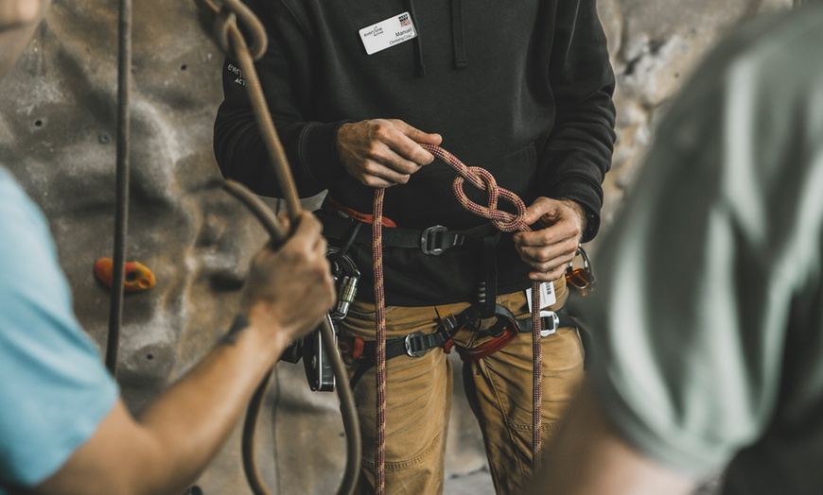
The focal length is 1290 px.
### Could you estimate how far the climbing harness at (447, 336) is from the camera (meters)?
approximately 1.973 m

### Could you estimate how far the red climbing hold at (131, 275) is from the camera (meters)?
approximately 2.407 m

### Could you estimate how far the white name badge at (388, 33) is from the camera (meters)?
approximately 1.881 m

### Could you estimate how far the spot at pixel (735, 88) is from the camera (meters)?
approximately 0.998 m

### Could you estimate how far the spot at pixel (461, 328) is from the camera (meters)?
approximately 1.985 m

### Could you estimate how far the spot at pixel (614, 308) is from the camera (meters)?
approximately 1.022 m

